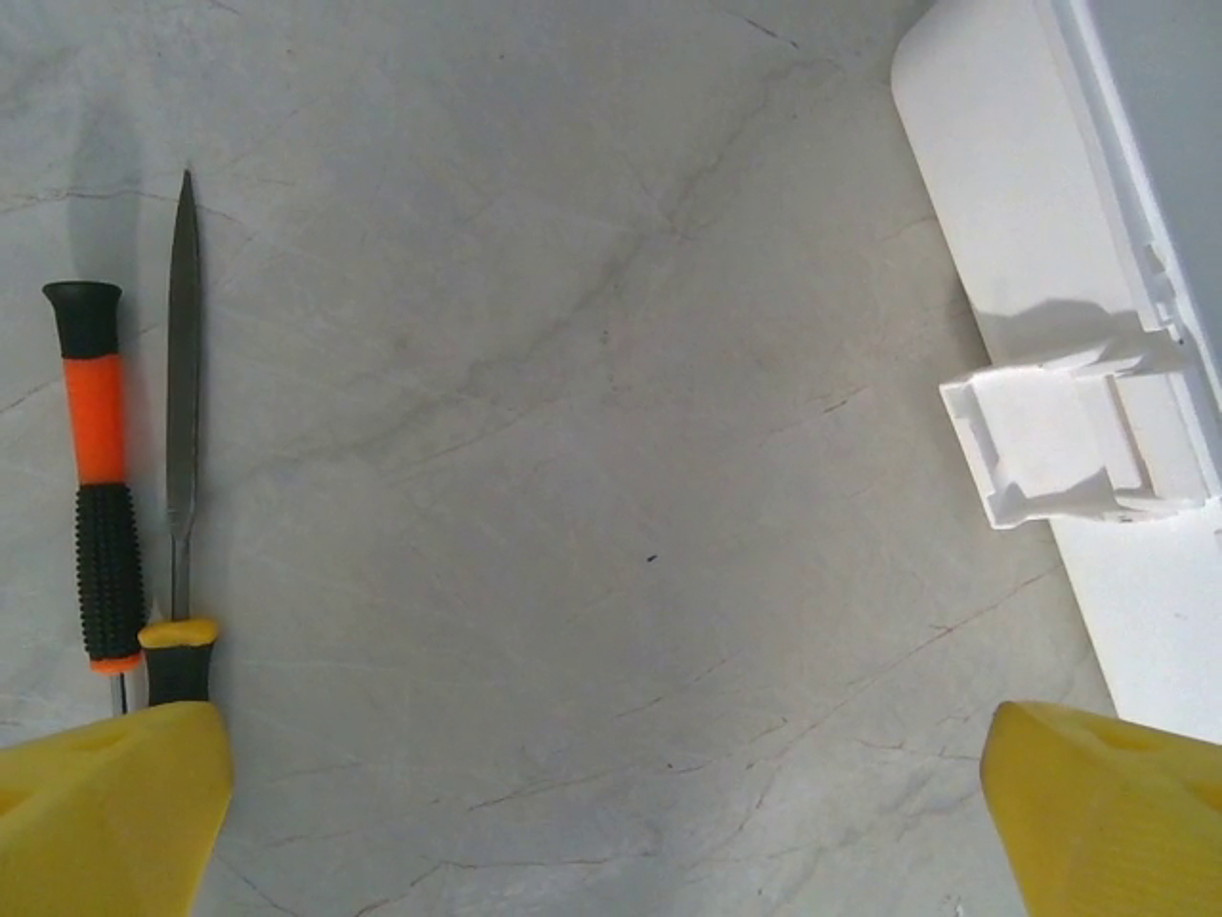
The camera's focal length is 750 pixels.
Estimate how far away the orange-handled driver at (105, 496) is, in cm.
18.2
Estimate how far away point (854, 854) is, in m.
0.23
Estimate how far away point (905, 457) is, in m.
0.23
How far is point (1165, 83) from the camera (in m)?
0.16
